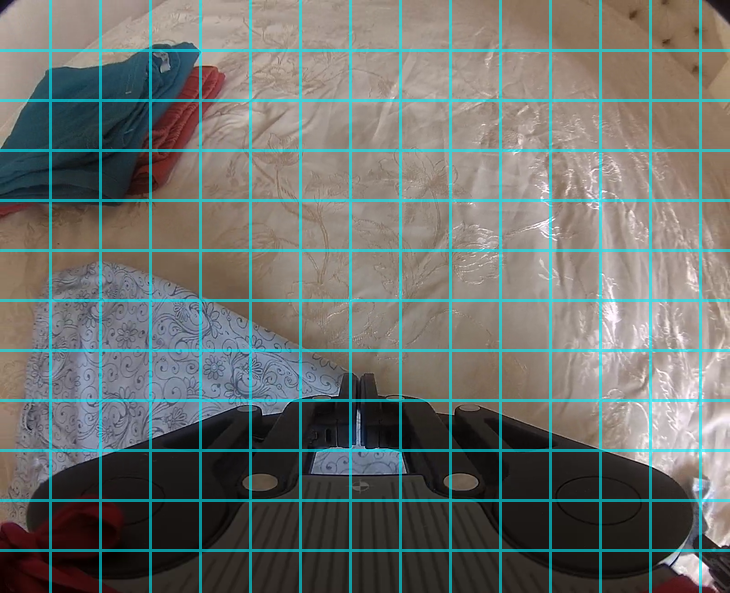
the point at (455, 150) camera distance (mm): 332
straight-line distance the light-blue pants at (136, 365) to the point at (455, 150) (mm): 370
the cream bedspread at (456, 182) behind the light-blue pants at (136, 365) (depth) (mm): 90
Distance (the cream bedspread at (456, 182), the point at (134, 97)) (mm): 362
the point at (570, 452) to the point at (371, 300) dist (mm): 211
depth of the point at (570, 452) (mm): 63
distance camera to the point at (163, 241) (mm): 264
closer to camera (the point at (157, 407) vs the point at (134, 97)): point at (157, 407)
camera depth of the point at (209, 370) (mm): 228
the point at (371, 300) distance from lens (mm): 266
